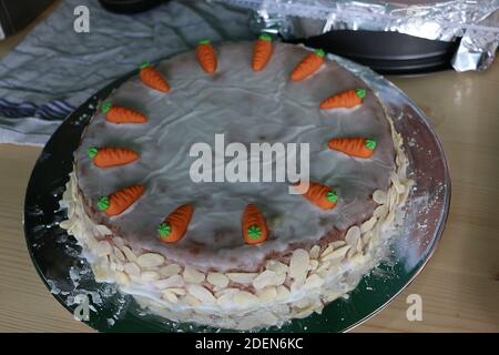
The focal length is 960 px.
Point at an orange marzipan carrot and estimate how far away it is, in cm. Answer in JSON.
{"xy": [111, 155], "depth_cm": 76.1}
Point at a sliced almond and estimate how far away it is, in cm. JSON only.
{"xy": [298, 264], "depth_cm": 70.5}
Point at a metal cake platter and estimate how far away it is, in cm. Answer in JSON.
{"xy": [334, 315], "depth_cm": 71.9}
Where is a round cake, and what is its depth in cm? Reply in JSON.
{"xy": [251, 215], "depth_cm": 71.2}
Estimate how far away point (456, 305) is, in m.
0.768
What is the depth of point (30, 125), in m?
0.924
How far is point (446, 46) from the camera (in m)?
0.916
